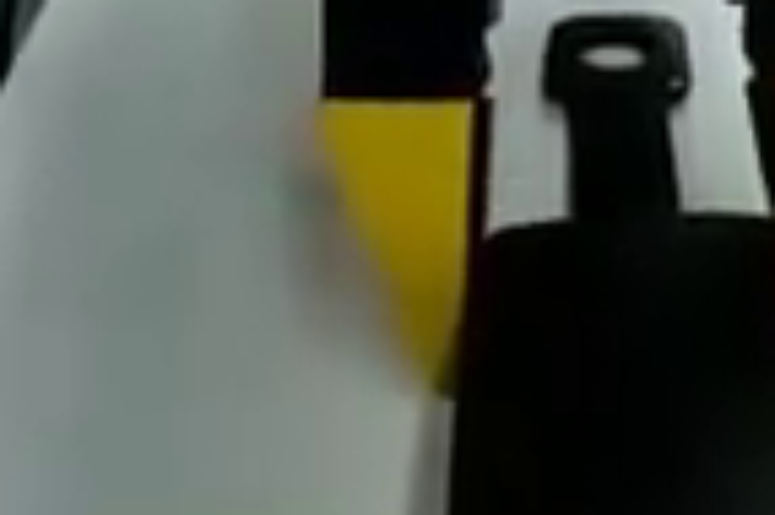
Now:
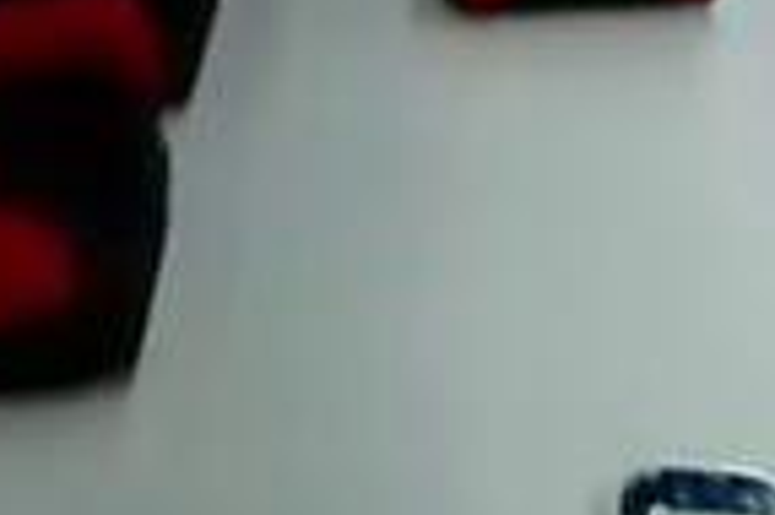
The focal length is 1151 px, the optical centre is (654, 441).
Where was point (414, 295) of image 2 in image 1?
out of view
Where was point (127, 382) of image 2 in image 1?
out of view
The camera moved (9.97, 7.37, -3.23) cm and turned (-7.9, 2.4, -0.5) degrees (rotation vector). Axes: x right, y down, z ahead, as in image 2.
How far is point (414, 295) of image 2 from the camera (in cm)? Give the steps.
In image 1: out of view, so can't triangulate
Depth by eye ≈ 17.5 cm
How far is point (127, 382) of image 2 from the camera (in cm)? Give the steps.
In image 1: out of view, so can't triangulate
Depth by eye ≈ 16.5 cm
